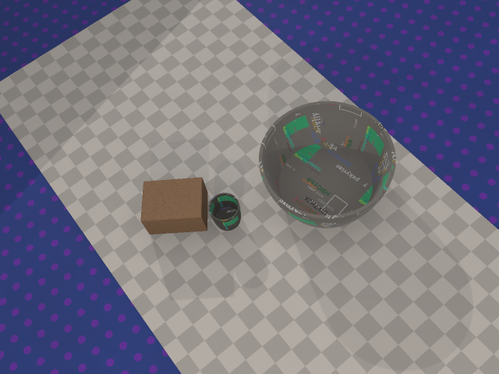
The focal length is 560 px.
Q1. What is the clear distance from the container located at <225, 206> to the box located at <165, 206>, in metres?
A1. about 0.006 m

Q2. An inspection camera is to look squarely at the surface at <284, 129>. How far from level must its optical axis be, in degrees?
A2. about 11 deg

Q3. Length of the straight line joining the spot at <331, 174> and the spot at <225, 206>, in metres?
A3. about 0.117 m

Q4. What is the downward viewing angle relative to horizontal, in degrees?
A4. about 62 deg

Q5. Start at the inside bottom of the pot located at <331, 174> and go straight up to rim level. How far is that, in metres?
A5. about 0.054 m

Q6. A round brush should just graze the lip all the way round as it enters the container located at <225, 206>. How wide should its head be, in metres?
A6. about 0.028 m

